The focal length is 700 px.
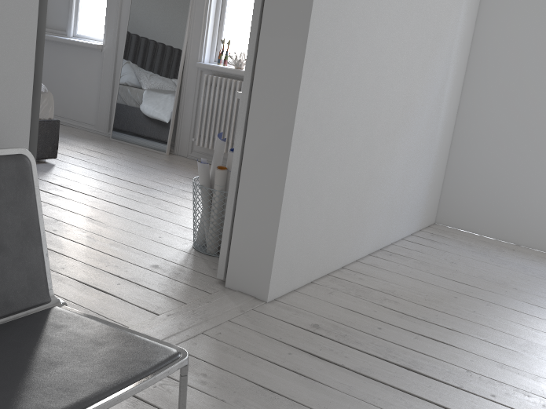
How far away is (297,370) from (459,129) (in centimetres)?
285

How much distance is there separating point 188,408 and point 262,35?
1.53 m

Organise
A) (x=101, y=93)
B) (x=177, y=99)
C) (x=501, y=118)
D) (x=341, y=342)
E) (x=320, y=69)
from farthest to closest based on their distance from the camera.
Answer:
1. (x=101, y=93)
2. (x=177, y=99)
3. (x=501, y=118)
4. (x=320, y=69)
5. (x=341, y=342)

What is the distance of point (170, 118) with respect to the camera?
5926 mm

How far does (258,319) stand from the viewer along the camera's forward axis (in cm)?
284

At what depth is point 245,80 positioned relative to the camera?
2.94 metres

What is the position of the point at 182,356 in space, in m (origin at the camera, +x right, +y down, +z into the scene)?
(-0.19, 0.31, 1.43)

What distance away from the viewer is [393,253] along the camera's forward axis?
405 cm

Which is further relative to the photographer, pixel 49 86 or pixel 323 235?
pixel 49 86

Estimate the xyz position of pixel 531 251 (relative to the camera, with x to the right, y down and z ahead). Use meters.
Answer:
(1.69, 0.31, 4.57)

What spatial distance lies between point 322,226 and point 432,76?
4.59ft

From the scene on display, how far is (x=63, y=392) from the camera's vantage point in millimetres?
1236

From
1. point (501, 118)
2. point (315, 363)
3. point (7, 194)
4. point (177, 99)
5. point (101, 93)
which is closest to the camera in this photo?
point (7, 194)

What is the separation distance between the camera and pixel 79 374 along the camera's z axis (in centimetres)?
130

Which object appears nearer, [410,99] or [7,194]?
[7,194]

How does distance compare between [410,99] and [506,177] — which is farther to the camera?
[506,177]

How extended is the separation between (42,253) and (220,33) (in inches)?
176

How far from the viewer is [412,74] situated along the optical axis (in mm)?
3859

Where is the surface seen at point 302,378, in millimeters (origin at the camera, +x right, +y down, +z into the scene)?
(99, 597, 2400)

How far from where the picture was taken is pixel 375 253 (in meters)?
3.99

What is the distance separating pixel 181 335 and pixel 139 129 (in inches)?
150

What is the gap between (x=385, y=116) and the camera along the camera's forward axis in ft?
12.0

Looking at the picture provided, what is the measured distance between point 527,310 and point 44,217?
254 centimetres
